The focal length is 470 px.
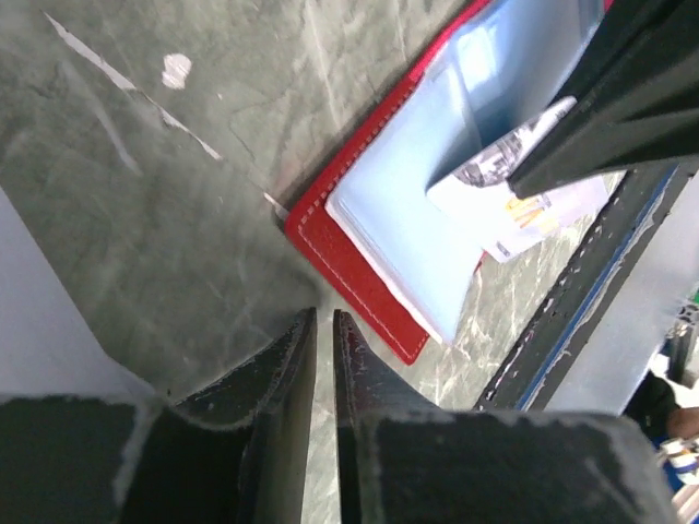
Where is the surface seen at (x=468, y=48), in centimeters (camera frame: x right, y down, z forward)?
(3.7, -6.6, 14.6)

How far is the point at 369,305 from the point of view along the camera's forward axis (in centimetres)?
16.5

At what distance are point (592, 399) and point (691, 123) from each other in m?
0.434

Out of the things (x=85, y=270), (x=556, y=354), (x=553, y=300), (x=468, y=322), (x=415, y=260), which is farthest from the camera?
(x=556, y=354)

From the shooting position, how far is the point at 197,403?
7.6cm

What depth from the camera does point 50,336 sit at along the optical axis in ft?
0.296

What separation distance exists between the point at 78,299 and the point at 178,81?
0.052 meters

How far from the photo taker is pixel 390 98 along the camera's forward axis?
0.137 meters

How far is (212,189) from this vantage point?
0.114 meters

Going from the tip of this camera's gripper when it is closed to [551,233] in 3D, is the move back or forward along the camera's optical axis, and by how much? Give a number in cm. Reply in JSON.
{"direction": "forward", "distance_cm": 5.8}

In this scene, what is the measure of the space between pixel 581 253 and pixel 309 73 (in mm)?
251

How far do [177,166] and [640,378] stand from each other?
30.88 inches

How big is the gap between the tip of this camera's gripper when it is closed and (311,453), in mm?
72

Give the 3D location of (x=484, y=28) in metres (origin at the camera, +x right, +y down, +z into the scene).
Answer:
(0.041, -0.072, 0.145)

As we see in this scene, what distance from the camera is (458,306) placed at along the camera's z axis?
19.6 cm

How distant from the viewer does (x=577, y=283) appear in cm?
32.4

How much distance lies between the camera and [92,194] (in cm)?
9.6

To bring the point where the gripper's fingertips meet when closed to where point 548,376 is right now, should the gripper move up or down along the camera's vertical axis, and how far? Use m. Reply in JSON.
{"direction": "down", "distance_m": 0.066}

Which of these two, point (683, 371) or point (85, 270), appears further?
point (683, 371)

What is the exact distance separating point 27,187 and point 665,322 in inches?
29.34

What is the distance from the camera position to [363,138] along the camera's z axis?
0.134 m

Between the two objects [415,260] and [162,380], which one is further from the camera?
[415,260]

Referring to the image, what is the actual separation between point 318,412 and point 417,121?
112 millimetres

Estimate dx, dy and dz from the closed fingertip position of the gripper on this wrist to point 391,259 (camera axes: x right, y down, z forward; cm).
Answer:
(2.1, -1.9, 0.5)

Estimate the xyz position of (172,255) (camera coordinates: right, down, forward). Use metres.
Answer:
(-0.043, -0.001, 0.114)

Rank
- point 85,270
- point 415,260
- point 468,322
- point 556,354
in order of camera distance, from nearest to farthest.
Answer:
point 85,270 < point 415,260 < point 468,322 < point 556,354
